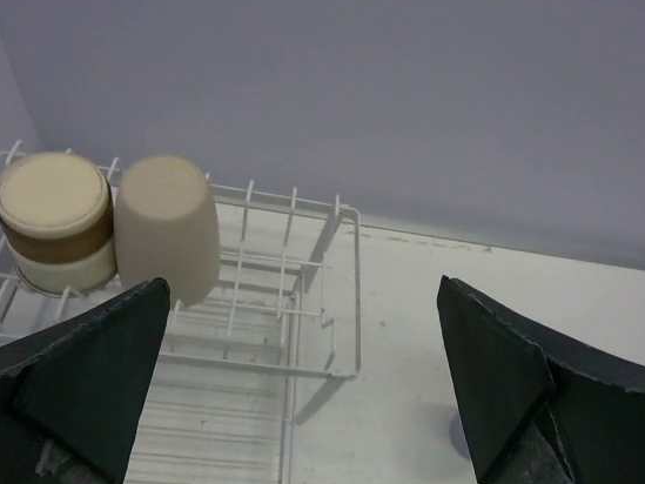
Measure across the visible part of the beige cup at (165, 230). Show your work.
Real size: about 6.4 cm
Edges: (115, 230), (217, 230)
Size in pixels = 217 - 115 = 102 px
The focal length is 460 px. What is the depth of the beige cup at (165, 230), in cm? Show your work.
Depth = focal length * real size / size in pixels = 460 * 6.4 / 102 = 28.9 cm
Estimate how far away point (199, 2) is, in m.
0.471
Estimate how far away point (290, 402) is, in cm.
54.8
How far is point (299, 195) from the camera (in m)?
0.727
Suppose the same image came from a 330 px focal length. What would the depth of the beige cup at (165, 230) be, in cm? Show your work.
Depth = focal length * real size / size in pixels = 330 * 6.4 / 102 = 20.7 cm
